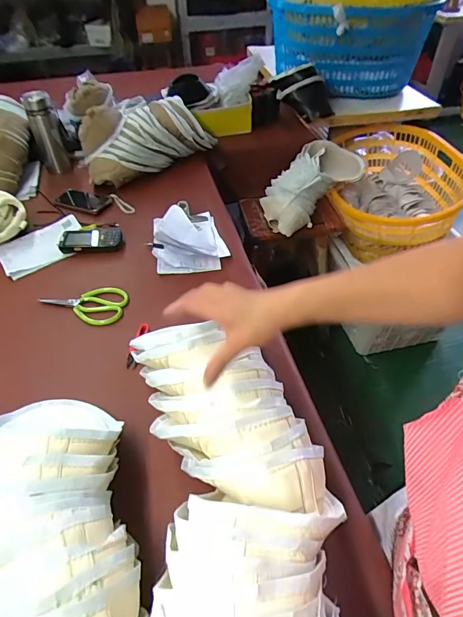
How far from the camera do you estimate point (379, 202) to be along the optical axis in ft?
4.892

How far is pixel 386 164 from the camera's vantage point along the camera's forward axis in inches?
60.64

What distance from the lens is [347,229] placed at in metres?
1.335

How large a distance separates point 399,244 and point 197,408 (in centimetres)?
108.3

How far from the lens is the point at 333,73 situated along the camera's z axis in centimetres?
137.4

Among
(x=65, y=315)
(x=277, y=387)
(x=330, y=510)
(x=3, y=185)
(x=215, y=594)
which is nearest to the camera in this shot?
(x=215, y=594)

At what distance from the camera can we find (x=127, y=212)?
1.087 meters

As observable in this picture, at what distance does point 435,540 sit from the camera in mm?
290

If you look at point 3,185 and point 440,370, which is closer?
point 3,185

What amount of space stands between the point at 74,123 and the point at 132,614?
1.357 meters

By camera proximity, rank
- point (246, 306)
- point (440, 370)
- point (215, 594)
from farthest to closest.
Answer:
1. point (440, 370)
2. point (246, 306)
3. point (215, 594)

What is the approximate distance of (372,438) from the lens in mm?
1293

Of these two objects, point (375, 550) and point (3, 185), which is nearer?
point (375, 550)

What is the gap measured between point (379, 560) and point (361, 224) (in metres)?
1.006

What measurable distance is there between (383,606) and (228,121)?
135.2 centimetres

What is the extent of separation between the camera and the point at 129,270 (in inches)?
36.05

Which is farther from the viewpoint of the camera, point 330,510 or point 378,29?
point 378,29

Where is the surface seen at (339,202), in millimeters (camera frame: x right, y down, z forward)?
(359, -353, 1330)

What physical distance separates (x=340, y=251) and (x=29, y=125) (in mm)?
1115

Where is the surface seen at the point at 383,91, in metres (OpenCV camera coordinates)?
(0.538, -0.766, 1.414)

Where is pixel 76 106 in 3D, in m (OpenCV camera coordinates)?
(-0.482, -0.628, 1.241)

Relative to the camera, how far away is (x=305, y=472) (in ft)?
1.579

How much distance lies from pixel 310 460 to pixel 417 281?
252 mm
